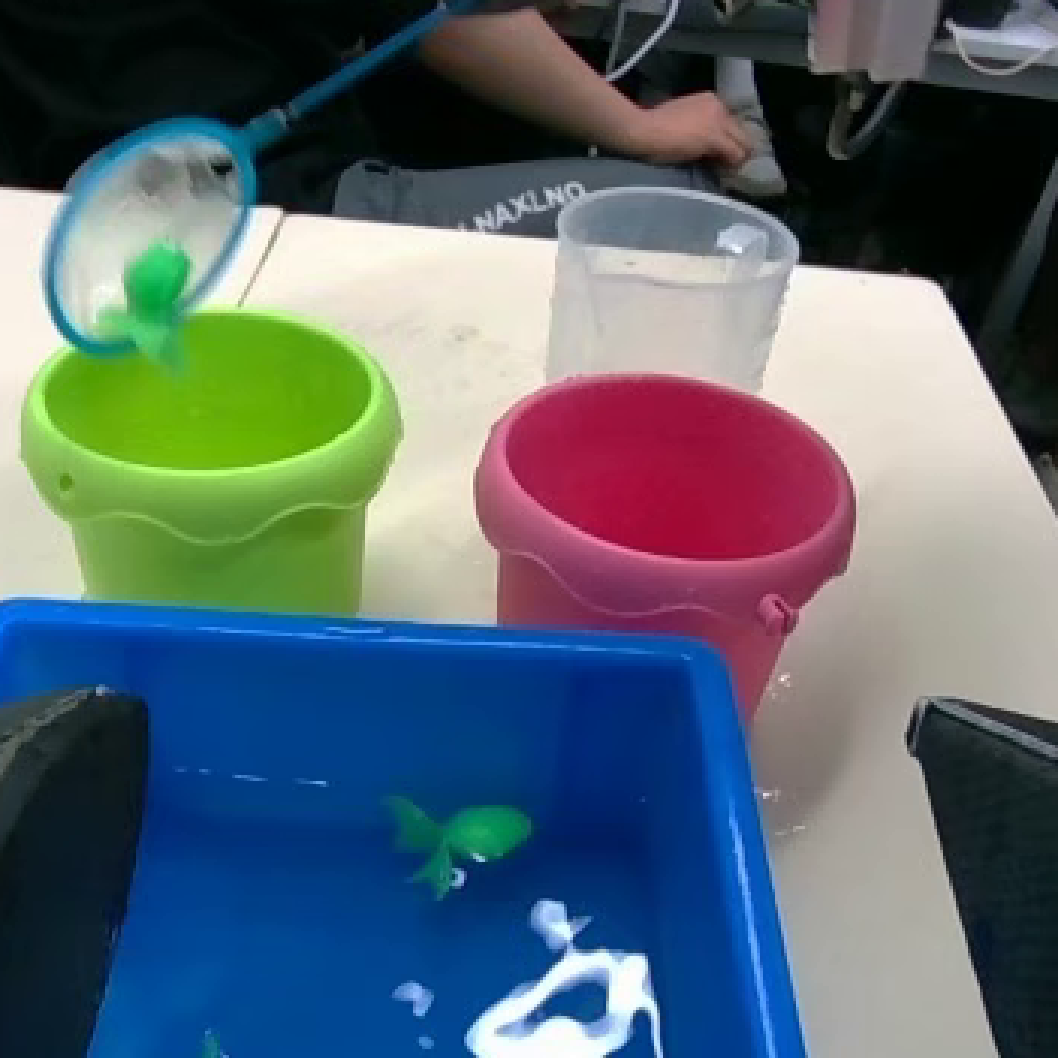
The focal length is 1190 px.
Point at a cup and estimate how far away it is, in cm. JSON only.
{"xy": [640, 311], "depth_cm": 40.8}
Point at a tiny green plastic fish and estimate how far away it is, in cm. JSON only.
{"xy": [480, 833], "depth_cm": 31.6}
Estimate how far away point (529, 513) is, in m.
0.318
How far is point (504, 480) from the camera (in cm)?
32.5
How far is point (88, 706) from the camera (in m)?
0.086
